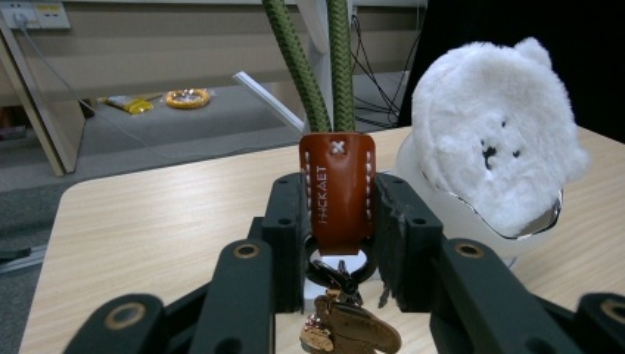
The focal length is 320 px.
As far as I can tell, the white fluffy bear-faced toy seen at (493, 133) is 23.5 cm from the camera.
Straight-line distance, the spot at pixel (217, 18) to the white fluffy bear-faced toy seen at (493, 133): 131.5 cm.
Relative to the spot at pixel (266, 238), the spot at pixel (217, 18) is further back by 120.6 cm.
As far as I can tell, the spot at pixel (242, 40) is 137.2 cm from the camera.
As far as I can tell, the spot at pixel (16, 233) is 109.5 cm from the camera.
Of the spot at pixel (118, 34) and the spot at pixel (308, 195), the one farther from the camera is the spot at pixel (118, 34).
The z-distance from the camera to the spot at pixel (25, 137) is 158.5 cm.
